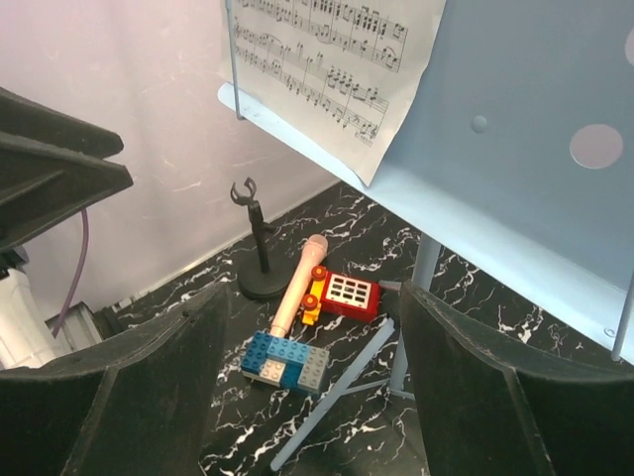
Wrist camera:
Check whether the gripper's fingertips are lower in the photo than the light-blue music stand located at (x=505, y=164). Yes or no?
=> Yes
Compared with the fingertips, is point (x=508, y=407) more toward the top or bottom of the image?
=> Bottom
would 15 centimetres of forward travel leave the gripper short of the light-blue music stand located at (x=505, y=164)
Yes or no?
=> No
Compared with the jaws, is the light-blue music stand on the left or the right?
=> Right
